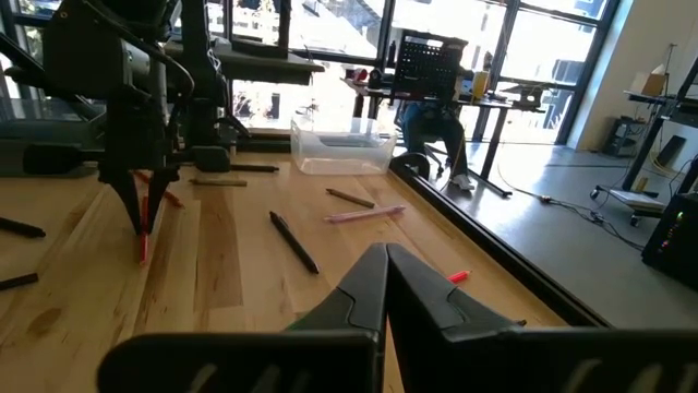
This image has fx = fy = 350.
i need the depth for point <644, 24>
In camera coordinates, point <644, 24> has a depth of 4.271 metres.
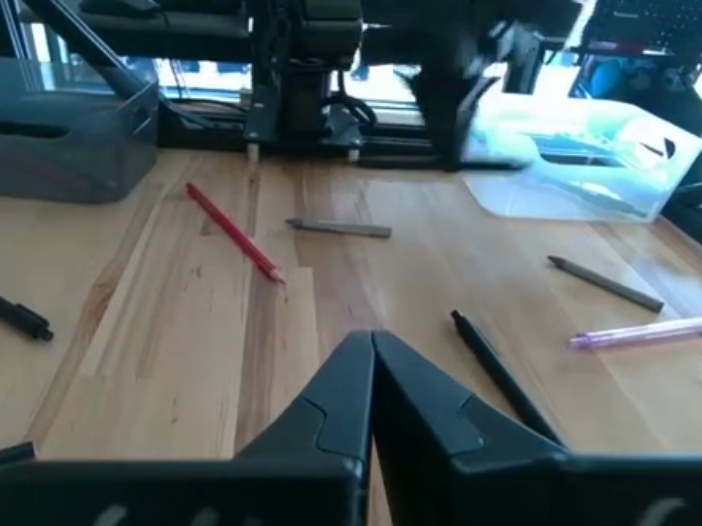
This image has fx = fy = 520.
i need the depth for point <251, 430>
In camera coordinates, point <251, 430> has a depth of 0.253 metres.
